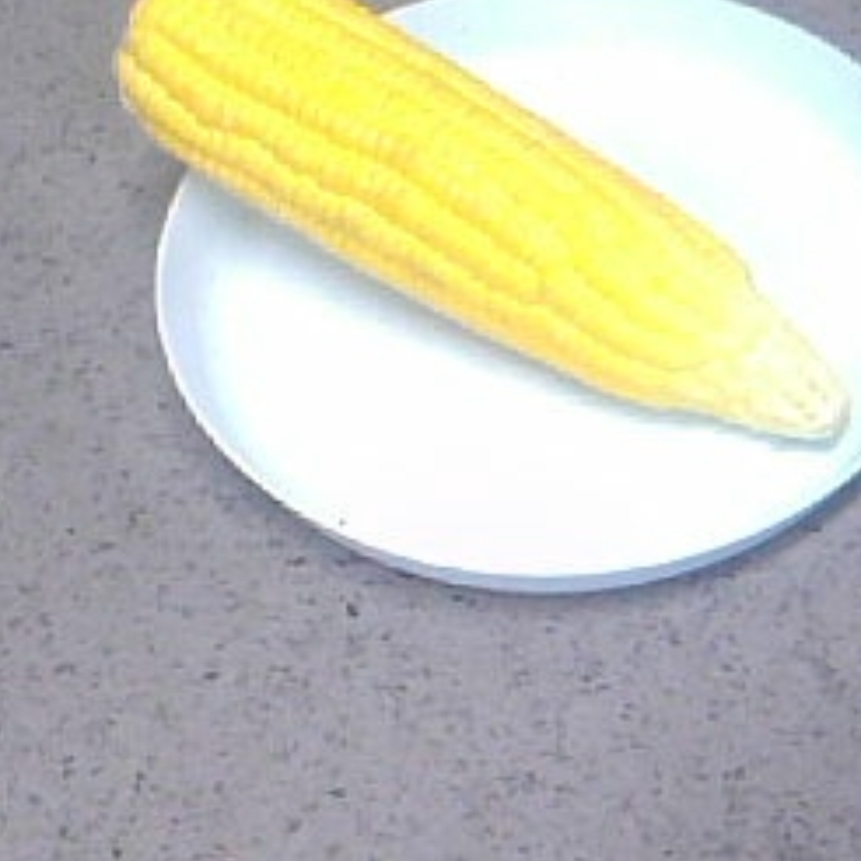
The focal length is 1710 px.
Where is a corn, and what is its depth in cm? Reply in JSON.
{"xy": [260, 71], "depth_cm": 37.2}
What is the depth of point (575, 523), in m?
0.370
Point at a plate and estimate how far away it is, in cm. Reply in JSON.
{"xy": [439, 453], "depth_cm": 38.2}
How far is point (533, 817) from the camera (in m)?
0.339
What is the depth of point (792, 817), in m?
0.335
